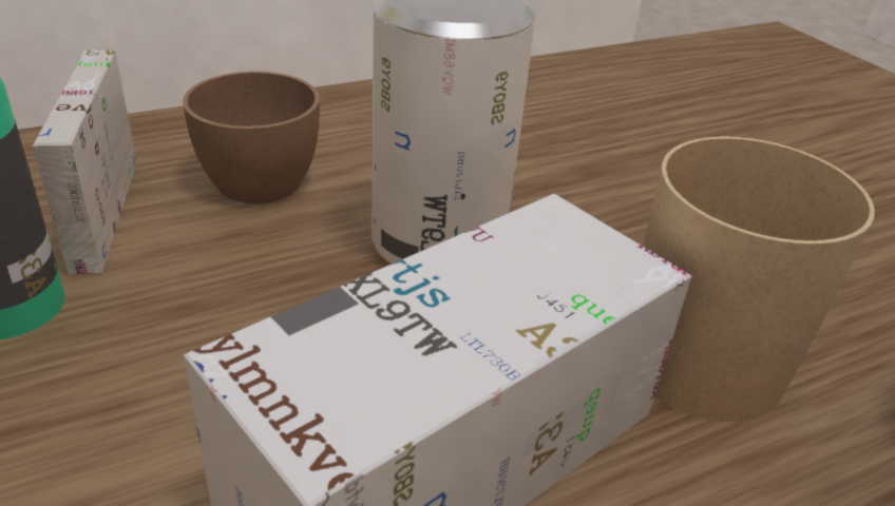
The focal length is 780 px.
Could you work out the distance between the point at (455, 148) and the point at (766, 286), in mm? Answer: 131 mm.
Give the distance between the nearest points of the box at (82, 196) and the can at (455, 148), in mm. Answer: 122 mm.
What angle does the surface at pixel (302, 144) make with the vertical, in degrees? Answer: 6 deg.
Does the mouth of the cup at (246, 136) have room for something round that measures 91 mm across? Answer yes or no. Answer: No.
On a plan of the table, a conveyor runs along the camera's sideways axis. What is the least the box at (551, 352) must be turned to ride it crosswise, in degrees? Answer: 47 deg.
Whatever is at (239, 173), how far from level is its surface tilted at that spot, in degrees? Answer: 77 deg.
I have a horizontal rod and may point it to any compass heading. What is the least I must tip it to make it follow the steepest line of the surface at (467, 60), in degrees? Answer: 90 deg.
